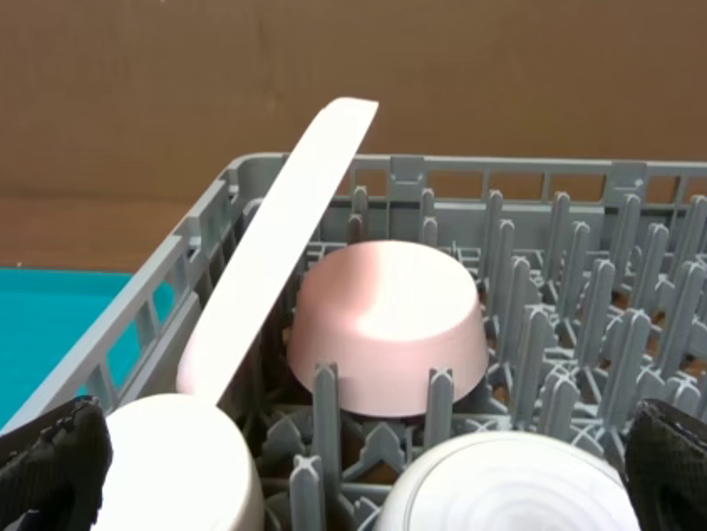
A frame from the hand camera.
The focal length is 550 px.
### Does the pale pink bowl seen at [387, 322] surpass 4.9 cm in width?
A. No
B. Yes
B.

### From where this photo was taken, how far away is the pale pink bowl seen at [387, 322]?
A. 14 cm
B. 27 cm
B.

